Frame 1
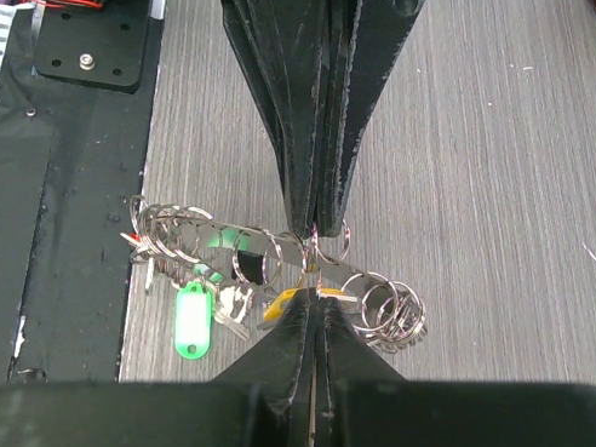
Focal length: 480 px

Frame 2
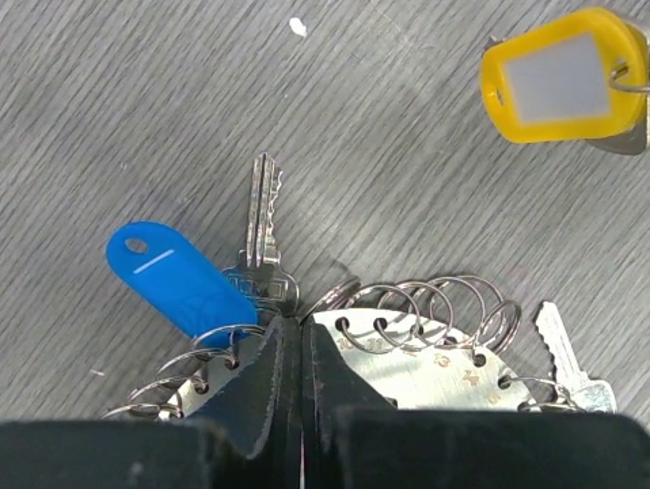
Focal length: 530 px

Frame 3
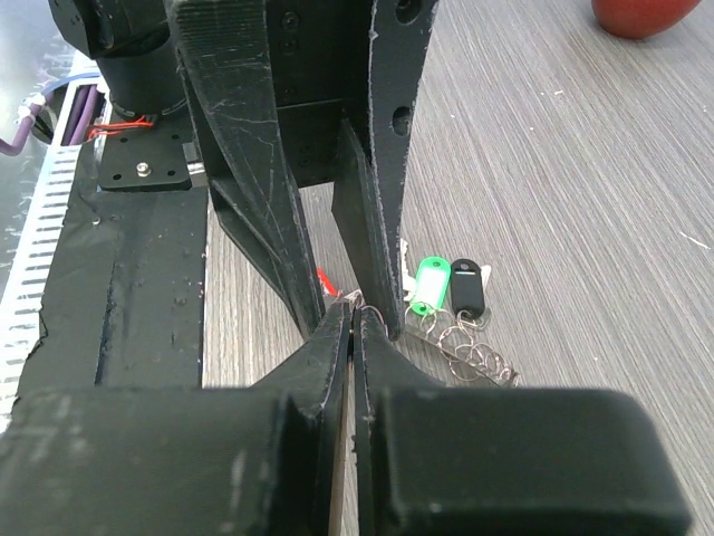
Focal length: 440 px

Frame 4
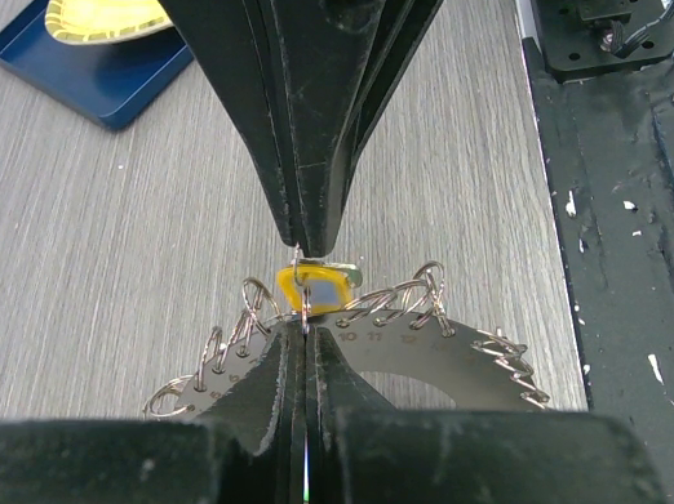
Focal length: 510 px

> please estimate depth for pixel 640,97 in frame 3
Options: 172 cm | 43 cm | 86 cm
43 cm
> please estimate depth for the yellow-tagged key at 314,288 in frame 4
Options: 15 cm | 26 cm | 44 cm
15 cm
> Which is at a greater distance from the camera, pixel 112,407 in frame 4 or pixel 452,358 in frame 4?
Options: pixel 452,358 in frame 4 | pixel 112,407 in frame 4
pixel 112,407 in frame 4
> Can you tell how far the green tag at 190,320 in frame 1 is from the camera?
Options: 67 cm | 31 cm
31 cm
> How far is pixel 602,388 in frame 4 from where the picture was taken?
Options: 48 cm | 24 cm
24 cm
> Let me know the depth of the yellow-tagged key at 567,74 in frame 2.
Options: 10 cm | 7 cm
10 cm
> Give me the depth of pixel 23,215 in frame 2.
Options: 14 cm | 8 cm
14 cm
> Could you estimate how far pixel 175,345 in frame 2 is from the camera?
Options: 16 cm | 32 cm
16 cm
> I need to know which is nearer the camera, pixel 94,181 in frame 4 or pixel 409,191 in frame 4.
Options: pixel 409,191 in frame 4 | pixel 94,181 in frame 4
pixel 409,191 in frame 4
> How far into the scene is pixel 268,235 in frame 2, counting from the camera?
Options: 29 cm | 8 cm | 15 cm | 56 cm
15 cm
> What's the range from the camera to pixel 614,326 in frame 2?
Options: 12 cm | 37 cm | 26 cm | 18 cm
18 cm
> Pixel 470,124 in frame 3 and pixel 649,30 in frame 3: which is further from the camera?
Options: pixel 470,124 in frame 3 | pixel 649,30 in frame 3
pixel 649,30 in frame 3
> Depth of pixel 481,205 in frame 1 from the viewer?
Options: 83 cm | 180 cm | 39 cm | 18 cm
39 cm
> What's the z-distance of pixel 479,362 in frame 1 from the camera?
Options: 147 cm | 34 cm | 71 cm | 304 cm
34 cm
